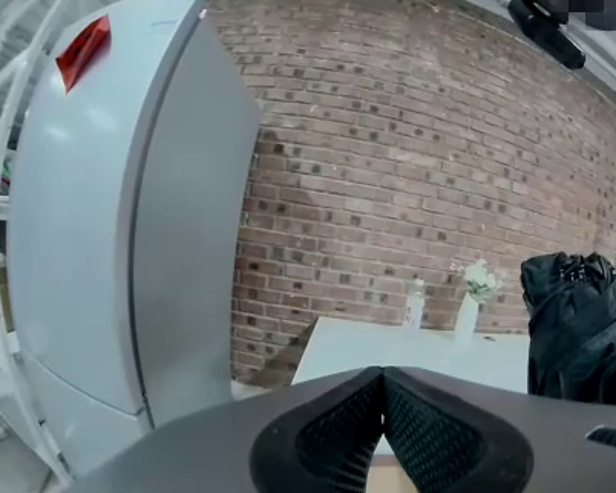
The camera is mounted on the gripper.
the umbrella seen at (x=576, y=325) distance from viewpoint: 8.2 centimetres
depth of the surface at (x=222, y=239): 77.5 centimetres
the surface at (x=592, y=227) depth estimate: 66.7 centimetres
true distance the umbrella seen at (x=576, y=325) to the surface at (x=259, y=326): 98.7 centimetres
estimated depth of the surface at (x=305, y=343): 92.8 centimetres
